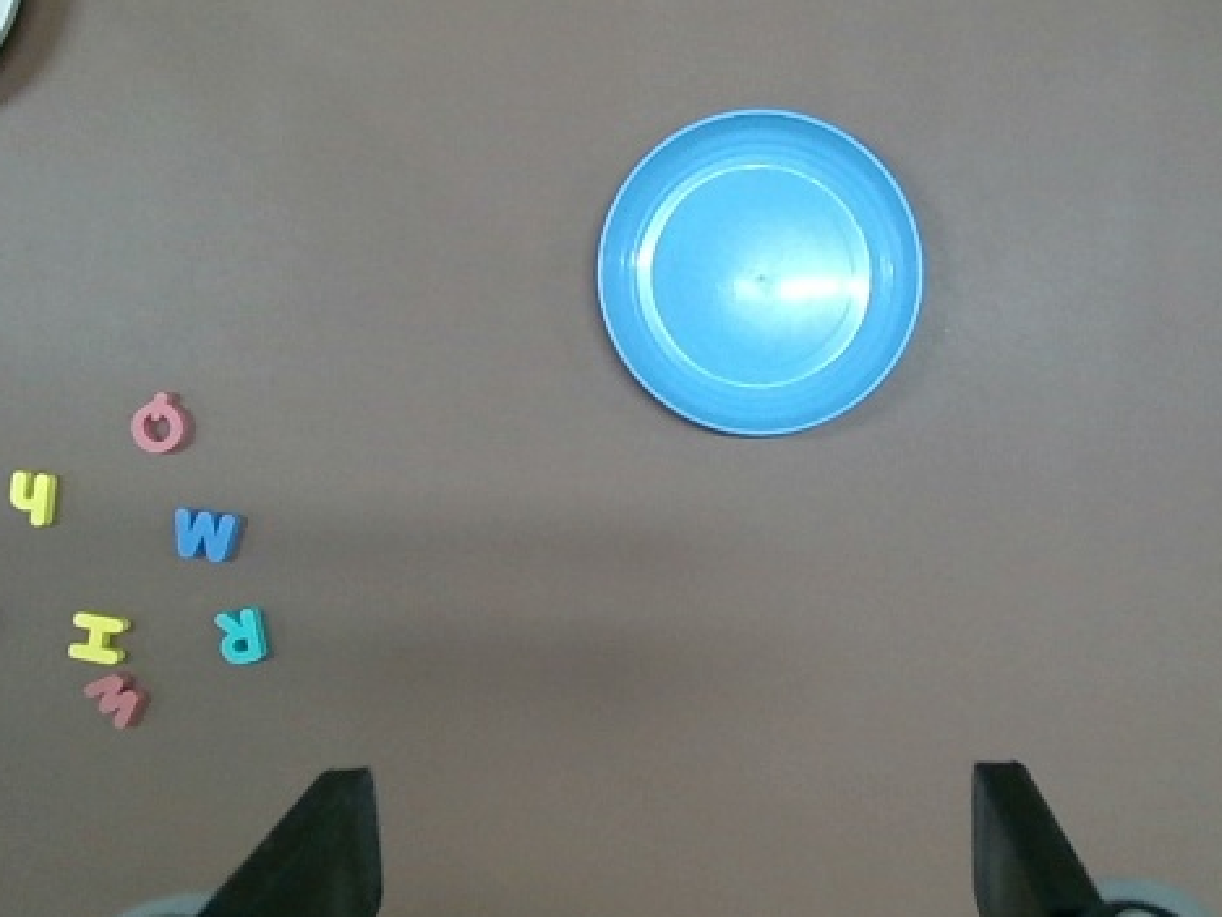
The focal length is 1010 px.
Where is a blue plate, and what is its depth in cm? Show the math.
Pixel: (758, 239)
Edge pixels: (599, 273), (923, 273)
Apparent size = 923 - 599 = 324 px
True size ≈ 19.8 cm
Depth = focal length * true size / apparent size = 1010 * 19.8 / 324 = 61.7 cm
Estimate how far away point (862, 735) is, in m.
0.644
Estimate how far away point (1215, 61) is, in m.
0.633
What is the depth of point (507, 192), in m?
0.641
